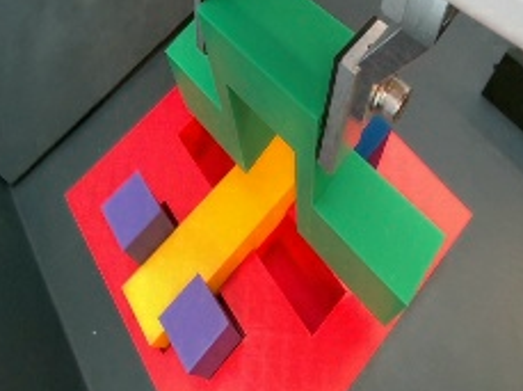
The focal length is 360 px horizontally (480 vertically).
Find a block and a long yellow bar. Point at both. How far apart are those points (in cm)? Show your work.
Block: at (197, 328), depth ≈ 20.1 cm
Long yellow bar: at (243, 209), depth ≈ 25.0 cm
Offset across the image ≈ 5.1 cm
Depth offset = 25.0 - 20.1 = 4.9 cm
Total distance = √(offset across the image² + depth offset²) = √(5.1² + 4.9²) = 7.1 cm
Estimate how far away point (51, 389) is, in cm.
27.2
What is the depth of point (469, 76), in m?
0.358
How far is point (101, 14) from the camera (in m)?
0.381
